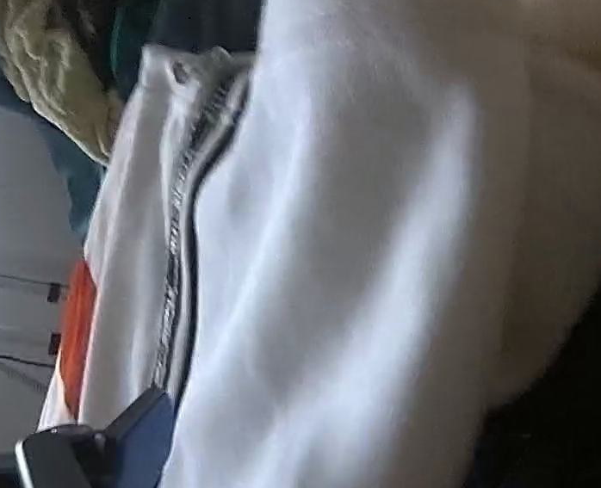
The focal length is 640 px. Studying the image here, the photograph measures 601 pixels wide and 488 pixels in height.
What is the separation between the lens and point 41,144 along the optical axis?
4.524 feet

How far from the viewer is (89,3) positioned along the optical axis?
940 millimetres

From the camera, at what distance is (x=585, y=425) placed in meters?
0.112

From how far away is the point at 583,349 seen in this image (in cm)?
10.9

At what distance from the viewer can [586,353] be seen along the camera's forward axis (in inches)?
4.29

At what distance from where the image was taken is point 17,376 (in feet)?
4.537
